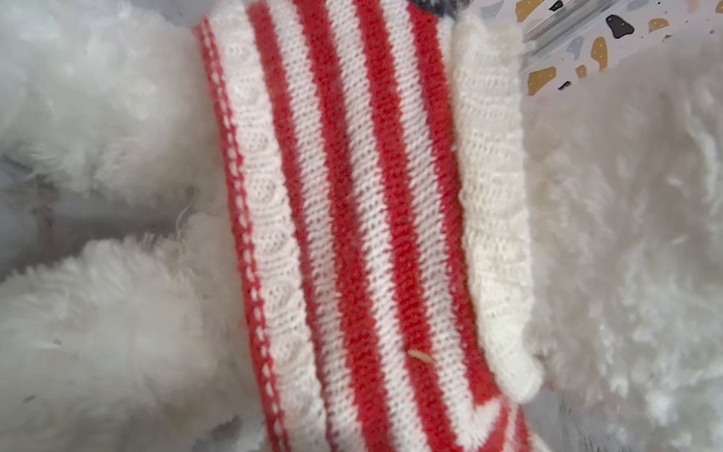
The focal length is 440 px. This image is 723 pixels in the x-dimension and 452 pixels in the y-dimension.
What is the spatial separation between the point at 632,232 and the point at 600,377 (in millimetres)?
34

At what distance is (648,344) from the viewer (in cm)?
10.2

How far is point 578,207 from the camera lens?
11.1cm

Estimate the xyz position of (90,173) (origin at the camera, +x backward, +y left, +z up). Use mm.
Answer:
(-128, 81, 15)

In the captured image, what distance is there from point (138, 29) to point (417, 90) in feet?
0.262

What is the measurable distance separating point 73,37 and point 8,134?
32 millimetres

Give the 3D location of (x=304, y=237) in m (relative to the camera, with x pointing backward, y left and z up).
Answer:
(-0.103, 0.014, -0.003)

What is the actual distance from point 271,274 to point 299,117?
3.7 cm

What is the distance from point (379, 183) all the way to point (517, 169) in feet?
0.115

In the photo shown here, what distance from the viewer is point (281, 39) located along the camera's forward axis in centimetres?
11.3

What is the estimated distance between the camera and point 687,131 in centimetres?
9.5

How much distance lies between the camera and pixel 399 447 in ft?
0.326

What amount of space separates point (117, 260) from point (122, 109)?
0.132ft

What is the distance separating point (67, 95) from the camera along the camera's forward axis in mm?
114

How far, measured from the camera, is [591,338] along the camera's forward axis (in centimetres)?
10.9

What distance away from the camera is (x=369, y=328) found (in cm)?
10.1

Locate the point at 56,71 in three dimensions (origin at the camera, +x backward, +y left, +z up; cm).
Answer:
(-11.1, 7.8, 3.7)

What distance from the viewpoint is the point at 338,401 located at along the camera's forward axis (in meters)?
0.098
